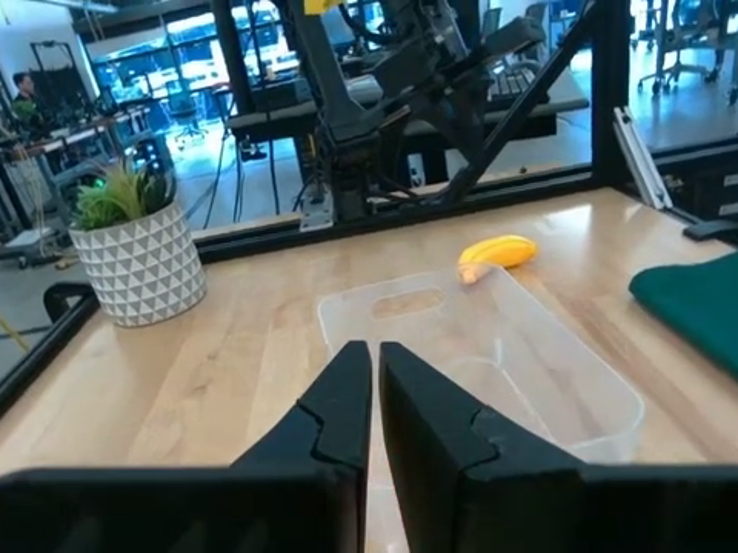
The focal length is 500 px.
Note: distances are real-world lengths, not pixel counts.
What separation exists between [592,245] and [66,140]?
3.941 meters

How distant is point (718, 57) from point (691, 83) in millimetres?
242

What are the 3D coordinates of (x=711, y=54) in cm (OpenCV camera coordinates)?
(270.9, -176.6, 415.4)

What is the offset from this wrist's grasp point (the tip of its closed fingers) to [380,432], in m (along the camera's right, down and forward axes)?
(0.006, 0.087, 0.232)

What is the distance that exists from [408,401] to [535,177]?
28.04 inches

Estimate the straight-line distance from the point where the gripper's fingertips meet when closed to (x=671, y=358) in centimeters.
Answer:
33.5

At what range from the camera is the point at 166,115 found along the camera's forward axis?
13.802ft

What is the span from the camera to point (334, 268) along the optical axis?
615 millimetres

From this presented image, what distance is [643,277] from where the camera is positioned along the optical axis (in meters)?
0.436

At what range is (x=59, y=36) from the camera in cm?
385.5

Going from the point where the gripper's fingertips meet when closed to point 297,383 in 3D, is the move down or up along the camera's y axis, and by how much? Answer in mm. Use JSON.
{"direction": "down", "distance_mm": 70}

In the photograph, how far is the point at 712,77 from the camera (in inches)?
160.42

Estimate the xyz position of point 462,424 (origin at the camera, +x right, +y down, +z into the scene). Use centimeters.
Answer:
(1.3, 2.0, 6.9)

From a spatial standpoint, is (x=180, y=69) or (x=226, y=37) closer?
(x=226, y=37)

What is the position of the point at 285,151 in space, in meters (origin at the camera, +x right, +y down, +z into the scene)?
(-0.187, -0.277, 1.093)

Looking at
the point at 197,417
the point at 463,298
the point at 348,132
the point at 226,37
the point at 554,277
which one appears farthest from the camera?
the point at 226,37

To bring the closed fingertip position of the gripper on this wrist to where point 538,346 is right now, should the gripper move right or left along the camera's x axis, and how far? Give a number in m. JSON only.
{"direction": "right", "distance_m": 0.116}

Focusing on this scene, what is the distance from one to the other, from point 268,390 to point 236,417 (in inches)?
1.42

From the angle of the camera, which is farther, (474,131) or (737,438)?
(474,131)

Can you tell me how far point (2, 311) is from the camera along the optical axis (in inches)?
108.76

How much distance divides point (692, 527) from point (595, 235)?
580 mm

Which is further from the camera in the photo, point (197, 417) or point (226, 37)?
point (226, 37)

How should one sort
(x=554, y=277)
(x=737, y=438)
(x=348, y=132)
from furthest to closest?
(x=348, y=132) → (x=554, y=277) → (x=737, y=438)

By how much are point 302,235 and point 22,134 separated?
367.3 centimetres

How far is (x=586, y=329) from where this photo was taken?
415 mm

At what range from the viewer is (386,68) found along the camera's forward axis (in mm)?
473

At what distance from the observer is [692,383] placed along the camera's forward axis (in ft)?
1.119
